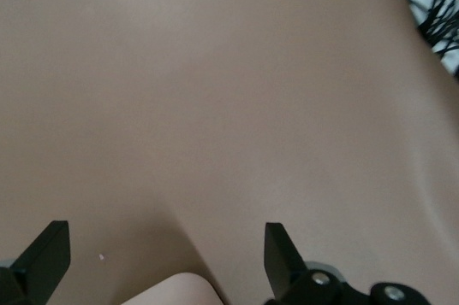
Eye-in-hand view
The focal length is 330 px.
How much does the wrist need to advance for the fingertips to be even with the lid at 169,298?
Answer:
8.8 inches
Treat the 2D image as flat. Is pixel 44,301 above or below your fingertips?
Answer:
Below
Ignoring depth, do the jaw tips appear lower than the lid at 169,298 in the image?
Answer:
No
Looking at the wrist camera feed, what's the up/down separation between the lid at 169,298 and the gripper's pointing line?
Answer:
Down 7.2 inches
